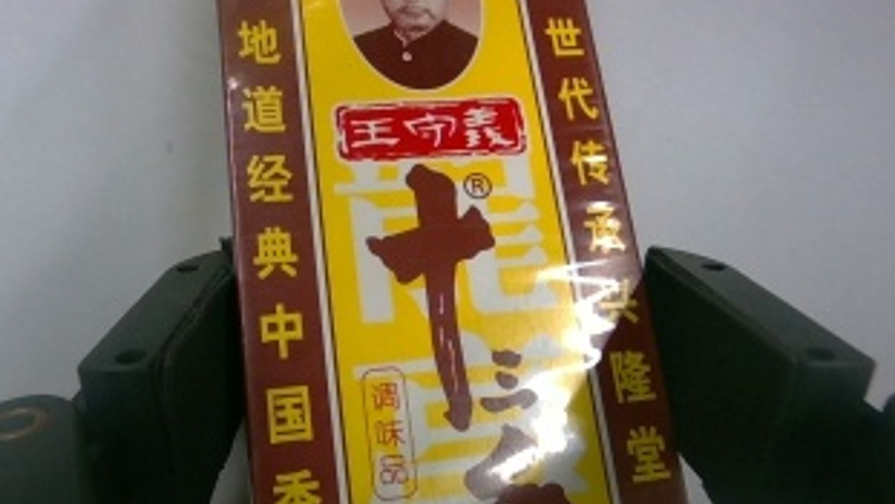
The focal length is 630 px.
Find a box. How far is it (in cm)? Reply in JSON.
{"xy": [467, 476], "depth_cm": 7.6}
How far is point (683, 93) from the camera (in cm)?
13.1
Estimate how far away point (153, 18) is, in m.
0.12
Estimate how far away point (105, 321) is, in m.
0.10
